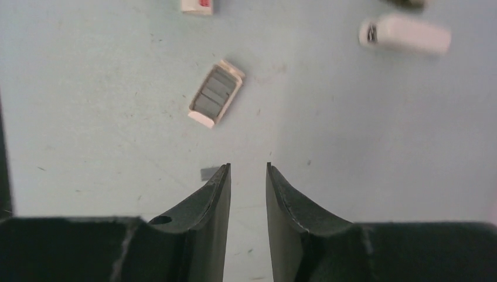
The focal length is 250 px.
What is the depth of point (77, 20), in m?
0.225
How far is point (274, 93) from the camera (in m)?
0.292
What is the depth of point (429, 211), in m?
0.413
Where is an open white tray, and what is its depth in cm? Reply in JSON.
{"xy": [216, 94], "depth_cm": 27.0}
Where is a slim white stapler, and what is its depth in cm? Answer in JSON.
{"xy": [405, 33], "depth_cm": 26.8}
